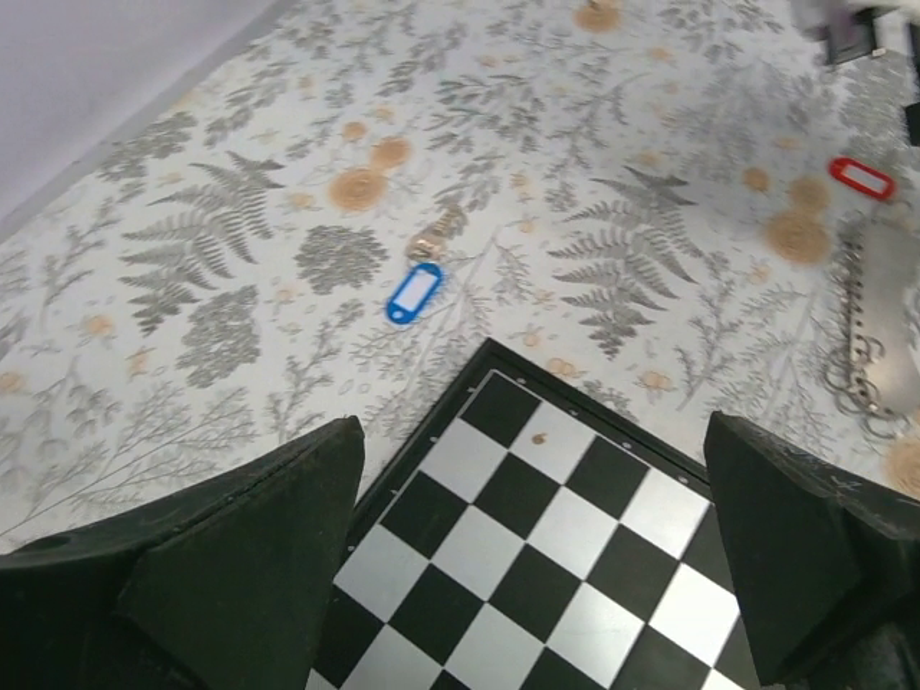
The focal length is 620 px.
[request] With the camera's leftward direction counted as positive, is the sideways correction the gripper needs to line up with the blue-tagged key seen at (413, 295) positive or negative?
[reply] Positive
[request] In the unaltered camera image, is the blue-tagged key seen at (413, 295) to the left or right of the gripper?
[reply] Left
